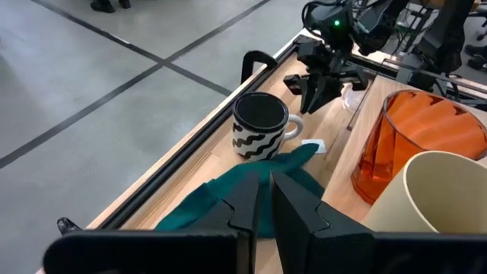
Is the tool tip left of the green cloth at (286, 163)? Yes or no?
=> yes
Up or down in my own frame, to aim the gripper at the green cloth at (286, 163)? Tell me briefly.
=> It's down.
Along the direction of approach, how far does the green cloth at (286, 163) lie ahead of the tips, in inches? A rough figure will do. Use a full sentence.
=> Counting only the direction the gripper points, the green cloth at (286, 163) is ahead of the jaw tips by 12 inches.
